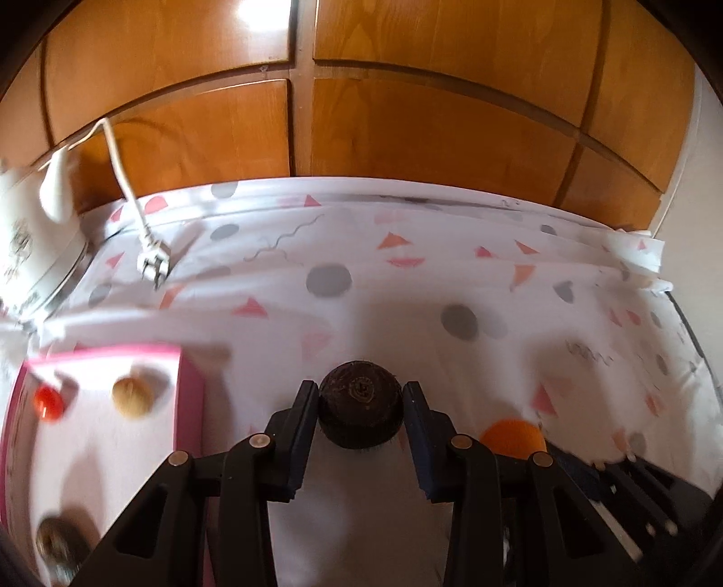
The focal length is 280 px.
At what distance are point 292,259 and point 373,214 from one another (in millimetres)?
104

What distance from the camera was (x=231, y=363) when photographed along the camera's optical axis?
0.152 metres

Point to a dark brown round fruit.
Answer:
[360, 408]

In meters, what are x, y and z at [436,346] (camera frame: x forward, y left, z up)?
(0.181, -0.052, -0.021)

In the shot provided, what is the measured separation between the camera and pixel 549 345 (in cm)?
19.0

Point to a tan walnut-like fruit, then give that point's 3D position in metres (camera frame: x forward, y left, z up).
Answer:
(130, 397), at (0.105, 0.121, -0.044)

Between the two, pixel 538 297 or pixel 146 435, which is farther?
pixel 538 297

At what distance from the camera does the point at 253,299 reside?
0.181 m

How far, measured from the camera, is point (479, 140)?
0.267m

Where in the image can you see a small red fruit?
[47,401]

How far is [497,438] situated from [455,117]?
1.045ft

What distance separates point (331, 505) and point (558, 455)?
11.8cm

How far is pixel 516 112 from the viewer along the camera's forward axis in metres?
0.232

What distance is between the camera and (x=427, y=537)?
0.100 m

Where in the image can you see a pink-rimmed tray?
(103, 357)

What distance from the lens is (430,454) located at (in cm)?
7.4

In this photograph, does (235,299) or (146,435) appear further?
(235,299)

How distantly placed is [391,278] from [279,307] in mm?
80

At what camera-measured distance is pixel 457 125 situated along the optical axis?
9.94 inches

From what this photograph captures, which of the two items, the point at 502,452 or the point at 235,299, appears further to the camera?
the point at 235,299

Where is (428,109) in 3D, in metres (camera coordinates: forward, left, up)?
(0.239, -0.077, 0.228)
